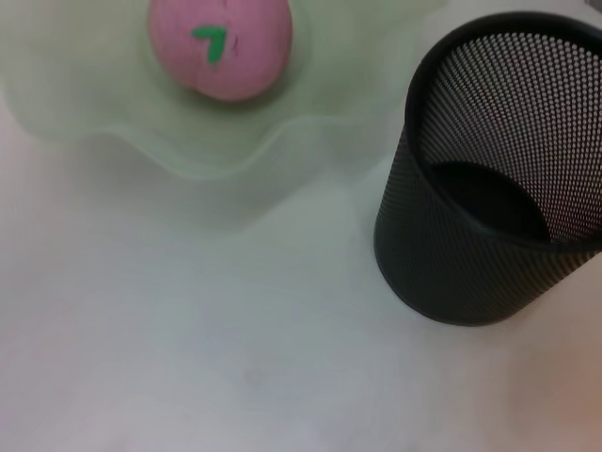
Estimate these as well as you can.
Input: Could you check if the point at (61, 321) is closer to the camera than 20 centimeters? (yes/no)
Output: no
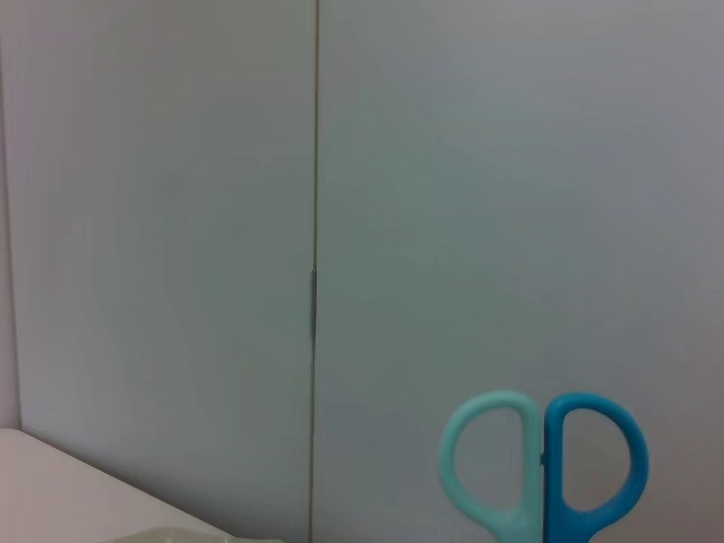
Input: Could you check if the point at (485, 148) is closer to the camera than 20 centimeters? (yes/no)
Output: no
